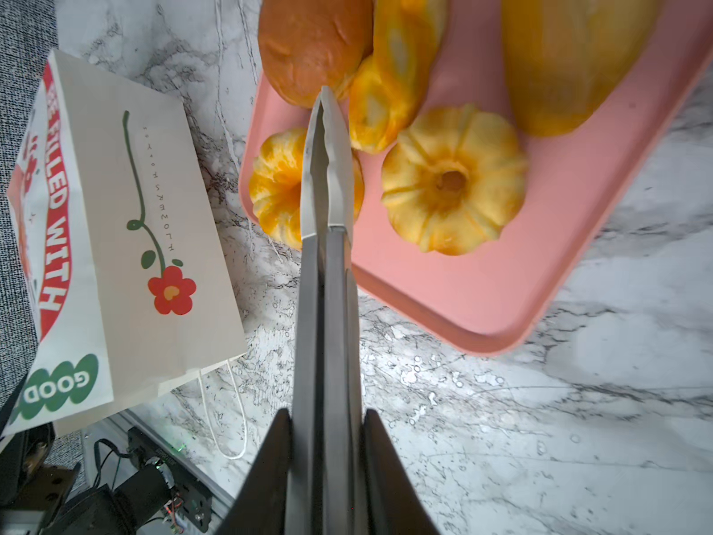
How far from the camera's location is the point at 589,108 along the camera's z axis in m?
0.160

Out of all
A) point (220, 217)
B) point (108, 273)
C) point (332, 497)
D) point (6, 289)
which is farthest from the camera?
point (6, 289)

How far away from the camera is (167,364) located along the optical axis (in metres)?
0.221

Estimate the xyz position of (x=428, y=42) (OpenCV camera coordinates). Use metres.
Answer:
(0.045, -0.134, 0.189)

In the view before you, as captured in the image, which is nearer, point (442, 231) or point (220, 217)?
point (442, 231)

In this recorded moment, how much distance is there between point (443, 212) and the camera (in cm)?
18.3

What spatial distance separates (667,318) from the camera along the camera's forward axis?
0.188 m

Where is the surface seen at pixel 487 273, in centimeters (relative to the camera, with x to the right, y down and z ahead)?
(9.0, 0.3, 21.8)

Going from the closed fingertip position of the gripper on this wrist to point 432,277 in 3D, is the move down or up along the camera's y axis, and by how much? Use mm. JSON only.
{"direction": "up", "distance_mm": 41}

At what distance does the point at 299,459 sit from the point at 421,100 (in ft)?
0.686

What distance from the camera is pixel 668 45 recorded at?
0.163 meters

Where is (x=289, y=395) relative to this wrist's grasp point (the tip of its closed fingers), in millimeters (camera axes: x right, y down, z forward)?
(-65, 82, 229)

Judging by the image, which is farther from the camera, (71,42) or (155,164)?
(71,42)

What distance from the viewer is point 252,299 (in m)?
0.324

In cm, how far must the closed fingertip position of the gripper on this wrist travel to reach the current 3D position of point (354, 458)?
2.7

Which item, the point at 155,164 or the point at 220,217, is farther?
the point at 220,217

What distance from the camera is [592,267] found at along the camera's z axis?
0.645 feet

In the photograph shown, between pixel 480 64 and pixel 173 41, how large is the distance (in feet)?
1.051

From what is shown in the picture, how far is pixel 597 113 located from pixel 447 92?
0.085 meters

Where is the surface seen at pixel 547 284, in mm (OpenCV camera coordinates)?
(121, 9, 203)

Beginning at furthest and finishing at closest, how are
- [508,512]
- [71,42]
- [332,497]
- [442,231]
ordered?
[71,42] > [508,512] > [442,231] > [332,497]

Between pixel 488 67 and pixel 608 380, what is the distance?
0.653 ft

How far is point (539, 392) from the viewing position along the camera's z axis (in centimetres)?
22.2

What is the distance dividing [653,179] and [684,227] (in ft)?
0.094

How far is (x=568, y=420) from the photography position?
0.218 m

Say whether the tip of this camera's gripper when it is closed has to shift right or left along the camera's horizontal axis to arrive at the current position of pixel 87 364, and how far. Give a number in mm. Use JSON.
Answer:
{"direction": "left", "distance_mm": 167}

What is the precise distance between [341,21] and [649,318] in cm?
25.2
